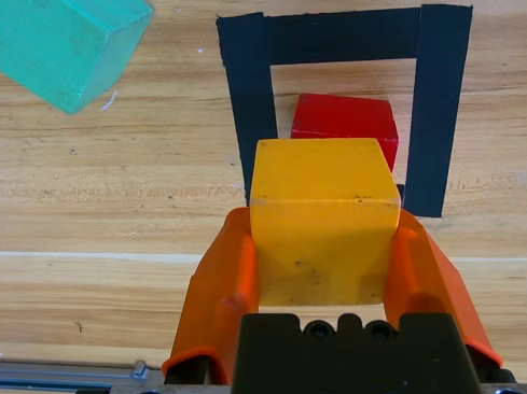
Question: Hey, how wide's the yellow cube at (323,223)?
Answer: 0.042 meters

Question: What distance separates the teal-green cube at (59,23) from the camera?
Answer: 0.140 meters

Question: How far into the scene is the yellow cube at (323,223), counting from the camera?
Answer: 0.119 meters

